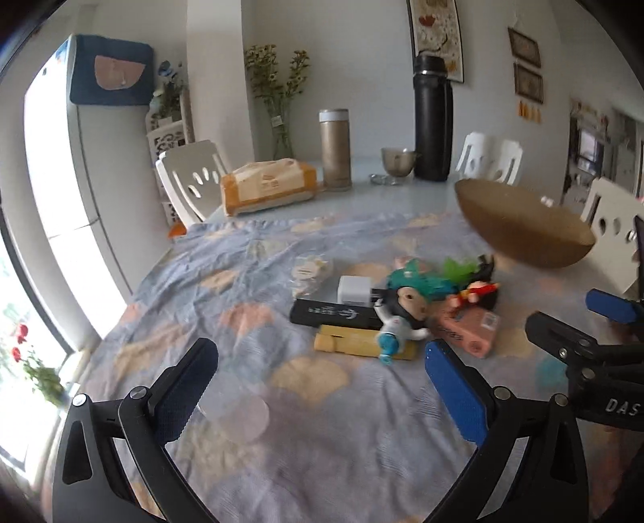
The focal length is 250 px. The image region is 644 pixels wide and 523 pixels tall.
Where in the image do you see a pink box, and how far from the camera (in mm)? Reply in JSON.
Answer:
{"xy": [467, 332], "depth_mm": 170}

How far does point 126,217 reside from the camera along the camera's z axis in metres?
0.793

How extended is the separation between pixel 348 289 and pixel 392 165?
568mm

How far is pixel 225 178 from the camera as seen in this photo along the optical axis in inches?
19.01

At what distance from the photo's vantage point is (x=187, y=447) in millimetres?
118

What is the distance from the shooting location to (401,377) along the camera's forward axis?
16.5 centimetres

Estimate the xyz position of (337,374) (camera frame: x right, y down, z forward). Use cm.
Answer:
(1.4, 7.9, 17.4)

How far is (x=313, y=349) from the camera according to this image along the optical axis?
195 millimetres

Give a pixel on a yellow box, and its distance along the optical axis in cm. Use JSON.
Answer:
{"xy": [350, 344], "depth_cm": 18.7}

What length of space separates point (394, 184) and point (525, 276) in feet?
1.424

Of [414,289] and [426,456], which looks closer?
[426,456]

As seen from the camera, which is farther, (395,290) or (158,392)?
(395,290)

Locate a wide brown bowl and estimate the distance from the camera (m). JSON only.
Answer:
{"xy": [523, 237], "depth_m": 0.199}

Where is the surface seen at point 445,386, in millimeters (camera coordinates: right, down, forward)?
(52, 49, 84)

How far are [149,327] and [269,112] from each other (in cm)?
94.6

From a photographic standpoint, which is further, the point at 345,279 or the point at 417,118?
the point at 417,118

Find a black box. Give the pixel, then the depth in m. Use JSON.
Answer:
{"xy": [336, 313], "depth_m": 0.214}

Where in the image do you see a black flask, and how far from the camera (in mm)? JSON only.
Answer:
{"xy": [432, 121], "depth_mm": 538}

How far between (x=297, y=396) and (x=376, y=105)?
3.647 ft

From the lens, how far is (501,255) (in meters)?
0.290

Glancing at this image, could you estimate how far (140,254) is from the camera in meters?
0.890

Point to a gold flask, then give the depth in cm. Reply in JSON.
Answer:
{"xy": [335, 149], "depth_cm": 51.6}

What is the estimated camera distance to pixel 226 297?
25.7cm
